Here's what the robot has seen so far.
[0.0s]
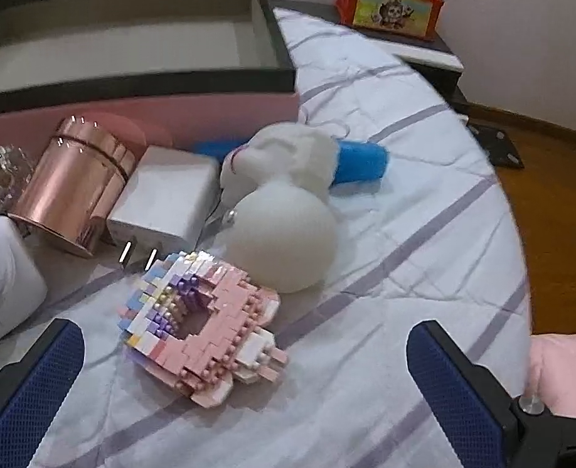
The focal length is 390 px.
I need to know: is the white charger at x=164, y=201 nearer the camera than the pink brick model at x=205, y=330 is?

No

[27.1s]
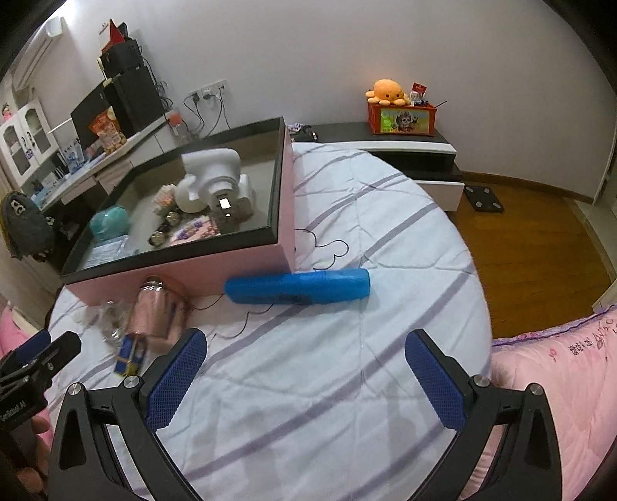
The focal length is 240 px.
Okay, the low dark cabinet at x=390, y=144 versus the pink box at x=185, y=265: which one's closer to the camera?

The pink box is closer.

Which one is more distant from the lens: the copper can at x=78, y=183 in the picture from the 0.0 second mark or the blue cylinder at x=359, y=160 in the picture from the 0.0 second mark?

My answer is the blue cylinder.

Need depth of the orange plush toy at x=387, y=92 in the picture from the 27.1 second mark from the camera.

Close to 82.7 centimetres.

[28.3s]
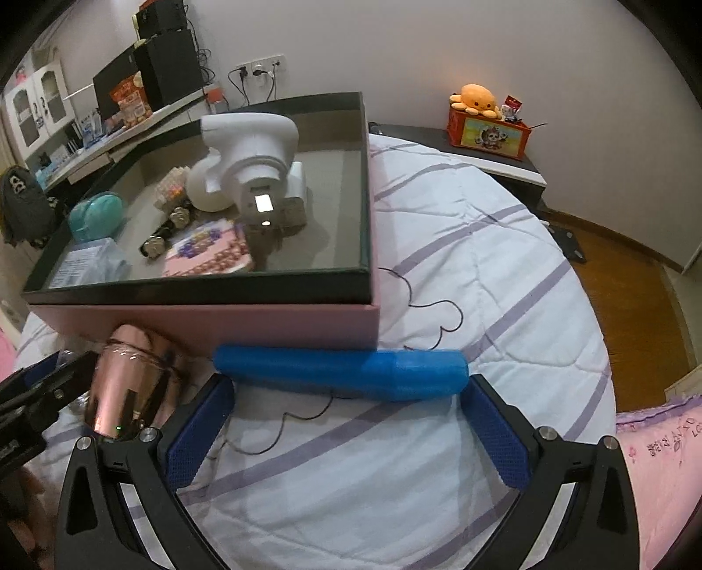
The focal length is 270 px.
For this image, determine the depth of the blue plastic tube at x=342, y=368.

About 9.7 centimetres.

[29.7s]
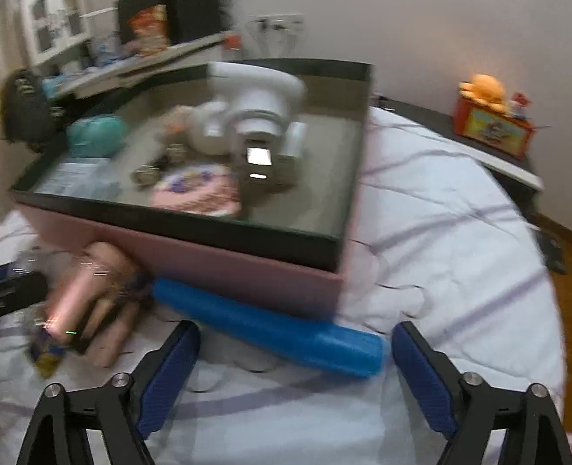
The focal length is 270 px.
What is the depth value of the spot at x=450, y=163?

19.0 centimetres, roughly.

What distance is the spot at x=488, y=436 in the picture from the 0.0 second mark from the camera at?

6.7 centimetres, roughly.

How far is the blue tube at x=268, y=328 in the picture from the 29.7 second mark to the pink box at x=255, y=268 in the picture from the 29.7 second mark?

~2.5 centimetres

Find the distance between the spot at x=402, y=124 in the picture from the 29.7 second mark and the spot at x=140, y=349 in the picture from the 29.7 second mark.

That's roughly 28.4 centimetres.

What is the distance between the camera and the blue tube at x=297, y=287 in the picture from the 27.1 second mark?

I'd say 15.7 centimetres.

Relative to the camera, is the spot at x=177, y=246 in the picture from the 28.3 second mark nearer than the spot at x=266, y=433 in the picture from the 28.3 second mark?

No

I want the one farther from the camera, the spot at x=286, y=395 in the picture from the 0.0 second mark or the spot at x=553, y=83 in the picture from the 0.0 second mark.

I'd go with the spot at x=553, y=83 in the picture from the 0.0 second mark.

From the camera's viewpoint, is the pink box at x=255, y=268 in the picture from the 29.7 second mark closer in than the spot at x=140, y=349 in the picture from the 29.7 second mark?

Yes

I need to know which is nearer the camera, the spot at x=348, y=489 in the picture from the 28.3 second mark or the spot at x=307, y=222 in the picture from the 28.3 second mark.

Looks like the spot at x=348, y=489 in the picture from the 28.3 second mark.

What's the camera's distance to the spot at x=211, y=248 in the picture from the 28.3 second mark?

Around 12.4 centimetres.

